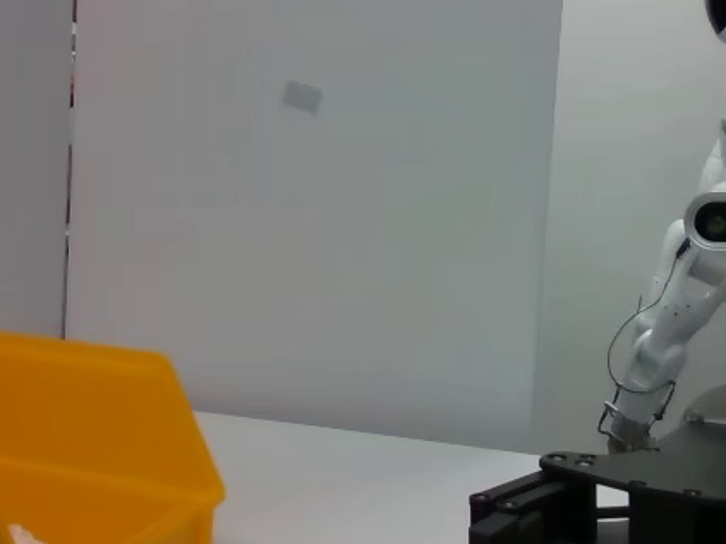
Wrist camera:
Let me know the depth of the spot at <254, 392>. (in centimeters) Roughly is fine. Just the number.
88
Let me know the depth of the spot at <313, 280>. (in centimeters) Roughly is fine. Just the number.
86
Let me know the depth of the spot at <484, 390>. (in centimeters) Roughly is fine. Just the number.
84
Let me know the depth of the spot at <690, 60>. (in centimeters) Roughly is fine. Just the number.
257
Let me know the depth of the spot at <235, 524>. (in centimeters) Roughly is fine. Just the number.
62
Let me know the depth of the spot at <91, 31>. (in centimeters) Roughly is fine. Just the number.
88
